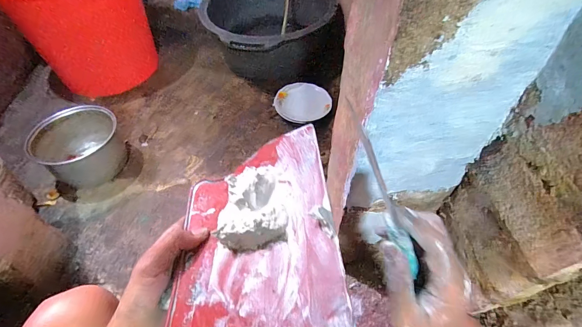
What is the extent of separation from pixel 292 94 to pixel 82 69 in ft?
2.827

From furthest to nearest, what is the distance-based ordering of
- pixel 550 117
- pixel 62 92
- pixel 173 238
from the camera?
1. pixel 62 92
2. pixel 550 117
3. pixel 173 238

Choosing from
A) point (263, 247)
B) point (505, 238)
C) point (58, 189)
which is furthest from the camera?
point (58, 189)

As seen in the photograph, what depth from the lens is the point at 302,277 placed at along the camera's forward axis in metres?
0.212

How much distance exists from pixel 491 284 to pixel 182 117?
1.101 m

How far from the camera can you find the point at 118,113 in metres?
1.246

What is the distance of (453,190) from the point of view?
1.803ft

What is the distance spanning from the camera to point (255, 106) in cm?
128.9

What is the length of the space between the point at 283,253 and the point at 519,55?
313mm

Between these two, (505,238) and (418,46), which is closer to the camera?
(418,46)

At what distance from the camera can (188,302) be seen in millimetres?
245

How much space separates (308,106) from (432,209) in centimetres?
70.4

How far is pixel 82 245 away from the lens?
0.844 metres

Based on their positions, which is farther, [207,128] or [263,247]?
[207,128]

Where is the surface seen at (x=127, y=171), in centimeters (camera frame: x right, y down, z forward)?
(-54.7, 2.6, 106.4)

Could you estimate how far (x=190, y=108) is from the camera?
126.6 centimetres

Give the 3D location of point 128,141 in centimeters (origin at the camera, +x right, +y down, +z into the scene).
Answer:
(-57.4, -7.9, 112.5)

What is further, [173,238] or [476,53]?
[476,53]

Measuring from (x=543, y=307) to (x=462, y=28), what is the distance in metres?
0.405

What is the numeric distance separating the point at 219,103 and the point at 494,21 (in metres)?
1.139

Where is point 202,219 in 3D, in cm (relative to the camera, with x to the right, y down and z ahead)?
(-8.4, 5.3, 30.4)

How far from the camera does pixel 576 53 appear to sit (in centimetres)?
29.9

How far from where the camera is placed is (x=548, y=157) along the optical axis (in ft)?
1.142
